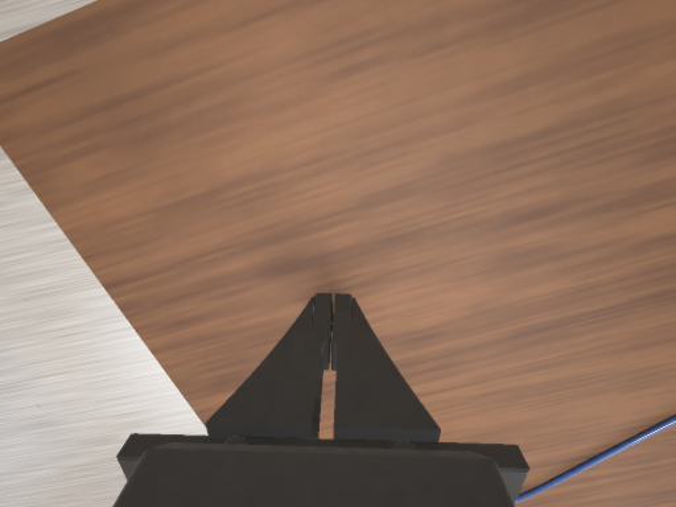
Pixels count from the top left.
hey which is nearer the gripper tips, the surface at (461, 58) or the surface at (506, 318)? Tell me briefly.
Closer one's the surface at (506, 318).
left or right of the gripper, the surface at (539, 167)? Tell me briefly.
Pretty sure it's right.
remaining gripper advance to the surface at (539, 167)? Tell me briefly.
About 0.6 centimetres.
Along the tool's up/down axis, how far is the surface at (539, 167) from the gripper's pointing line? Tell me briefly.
Target offset 5.8 centimetres up.
